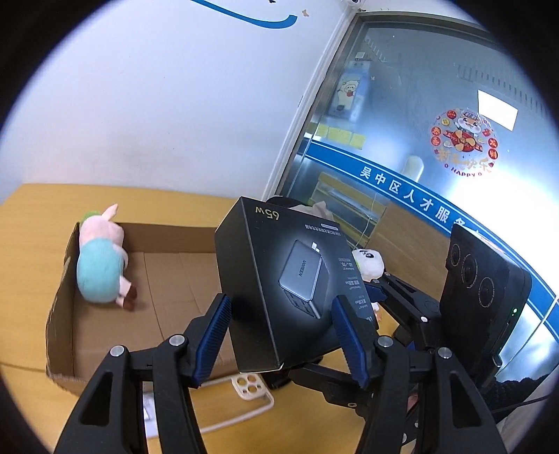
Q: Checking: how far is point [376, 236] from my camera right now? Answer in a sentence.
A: Point [376, 236] has a depth from the camera of 33.7 inches.
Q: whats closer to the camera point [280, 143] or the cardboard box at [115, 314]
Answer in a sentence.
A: The nearer to the camera, of point [280, 143] and the cardboard box at [115, 314], is the cardboard box at [115, 314].
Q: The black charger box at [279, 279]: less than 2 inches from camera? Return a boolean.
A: false
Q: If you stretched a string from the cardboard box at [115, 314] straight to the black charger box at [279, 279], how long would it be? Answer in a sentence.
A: Measured in 3D, the distance from the cardboard box at [115, 314] to the black charger box at [279, 279] is 13.7 inches.
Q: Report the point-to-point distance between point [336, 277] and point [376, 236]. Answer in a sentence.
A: The distance of point [336, 277] from point [376, 236] is about 31.7 inches.
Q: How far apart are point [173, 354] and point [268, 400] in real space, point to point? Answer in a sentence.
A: The real-world distance between point [173, 354] and point [268, 400] is approximately 11.8 inches.
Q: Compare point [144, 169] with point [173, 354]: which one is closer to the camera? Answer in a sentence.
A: Of point [144, 169] and point [173, 354], the shallower in depth is point [173, 354].
